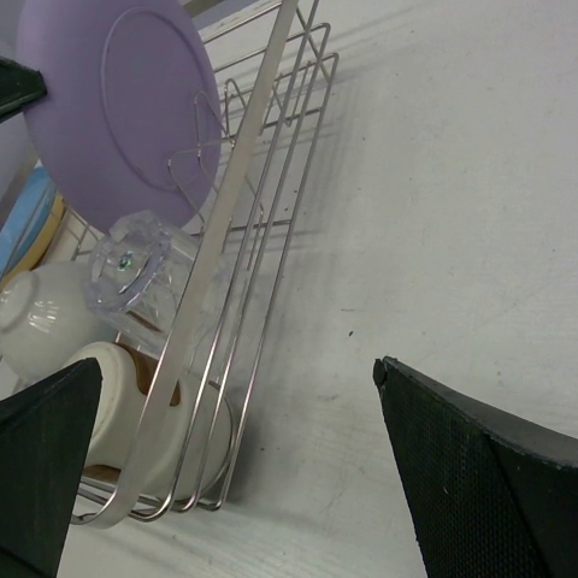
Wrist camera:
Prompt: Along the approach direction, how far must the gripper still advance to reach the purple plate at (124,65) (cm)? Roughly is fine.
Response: 22 cm

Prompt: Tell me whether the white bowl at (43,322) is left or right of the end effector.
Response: left

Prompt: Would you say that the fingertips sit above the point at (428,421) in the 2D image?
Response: yes

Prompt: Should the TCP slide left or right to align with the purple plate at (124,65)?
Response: left

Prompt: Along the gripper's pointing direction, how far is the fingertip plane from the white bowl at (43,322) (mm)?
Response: 137 mm

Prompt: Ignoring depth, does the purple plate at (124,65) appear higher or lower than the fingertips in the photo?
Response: higher

